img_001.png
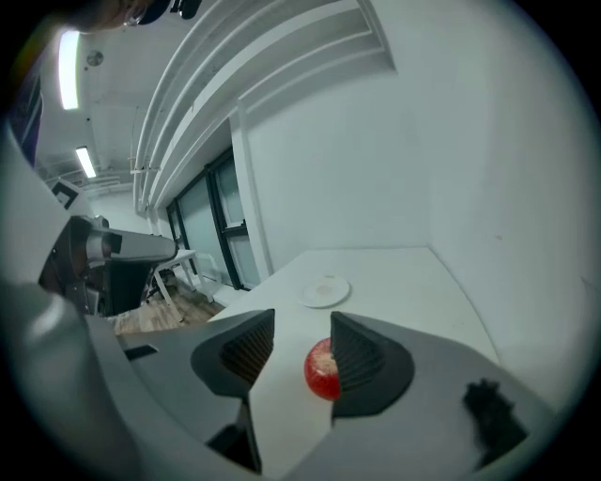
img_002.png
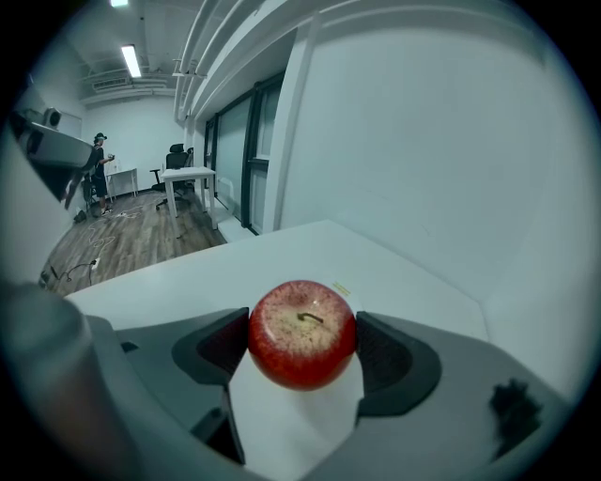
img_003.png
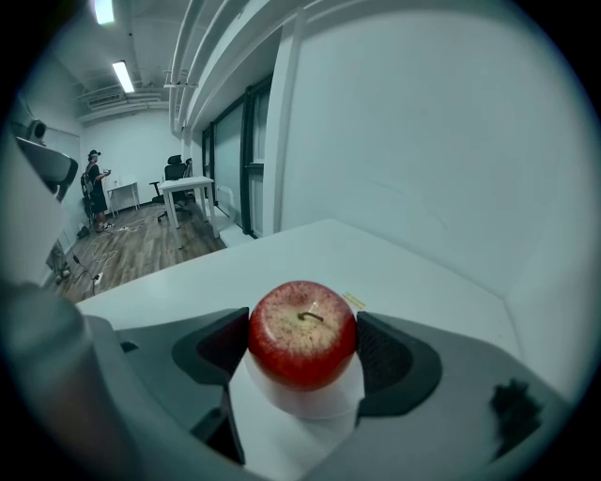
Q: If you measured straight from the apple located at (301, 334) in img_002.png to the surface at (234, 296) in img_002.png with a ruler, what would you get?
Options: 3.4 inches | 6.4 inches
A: 6.4 inches
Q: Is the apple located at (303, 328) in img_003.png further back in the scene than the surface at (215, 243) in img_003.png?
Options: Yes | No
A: No
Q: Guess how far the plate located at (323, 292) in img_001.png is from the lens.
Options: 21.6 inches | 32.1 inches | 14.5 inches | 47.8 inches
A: 14.5 inches
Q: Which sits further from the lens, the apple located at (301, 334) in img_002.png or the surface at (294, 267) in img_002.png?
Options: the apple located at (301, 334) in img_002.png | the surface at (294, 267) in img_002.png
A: the surface at (294, 267) in img_002.png
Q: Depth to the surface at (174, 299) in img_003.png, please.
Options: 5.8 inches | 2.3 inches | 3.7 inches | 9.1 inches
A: 5.8 inches
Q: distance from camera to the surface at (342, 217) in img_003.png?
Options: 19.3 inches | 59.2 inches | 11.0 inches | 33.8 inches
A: 19.3 inches
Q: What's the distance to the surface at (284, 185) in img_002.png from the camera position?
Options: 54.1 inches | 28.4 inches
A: 28.4 inches
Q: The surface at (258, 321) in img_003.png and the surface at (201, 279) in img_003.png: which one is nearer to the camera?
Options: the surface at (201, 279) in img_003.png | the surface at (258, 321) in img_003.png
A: the surface at (258, 321) in img_003.png
